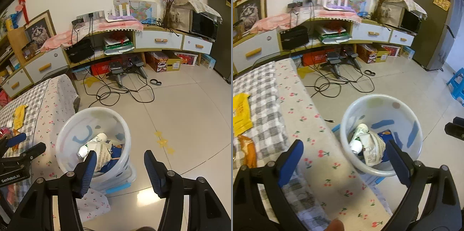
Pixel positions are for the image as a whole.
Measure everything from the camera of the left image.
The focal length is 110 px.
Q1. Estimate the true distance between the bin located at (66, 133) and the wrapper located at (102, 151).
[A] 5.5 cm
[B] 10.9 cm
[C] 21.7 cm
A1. [B] 10.9 cm

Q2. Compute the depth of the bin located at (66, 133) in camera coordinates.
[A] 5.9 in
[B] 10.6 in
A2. [B] 10.6 in

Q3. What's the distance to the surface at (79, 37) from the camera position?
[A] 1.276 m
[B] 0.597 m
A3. [B] 0.597 m

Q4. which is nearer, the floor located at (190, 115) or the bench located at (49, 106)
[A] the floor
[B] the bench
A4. [B] the bench

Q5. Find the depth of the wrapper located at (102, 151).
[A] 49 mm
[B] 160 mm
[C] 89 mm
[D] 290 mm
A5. [D] 290 mm

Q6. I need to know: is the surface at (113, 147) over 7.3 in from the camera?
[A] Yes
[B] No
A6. [A] Yes

